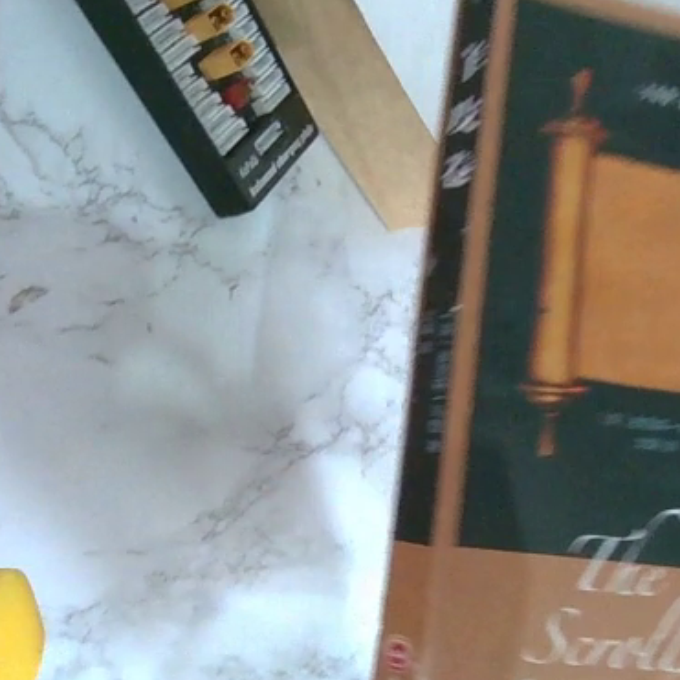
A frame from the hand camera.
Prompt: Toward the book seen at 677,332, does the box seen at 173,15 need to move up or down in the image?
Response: down

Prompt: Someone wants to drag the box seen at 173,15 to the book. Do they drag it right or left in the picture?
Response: right

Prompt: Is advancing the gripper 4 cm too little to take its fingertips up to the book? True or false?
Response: True.

